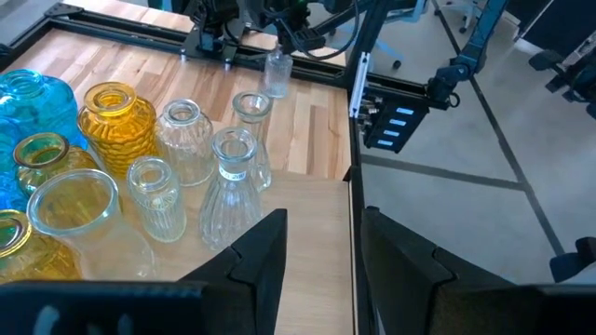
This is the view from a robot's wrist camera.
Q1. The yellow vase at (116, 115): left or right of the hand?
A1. left

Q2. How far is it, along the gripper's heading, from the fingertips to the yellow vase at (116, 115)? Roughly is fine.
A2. about 0.19 m

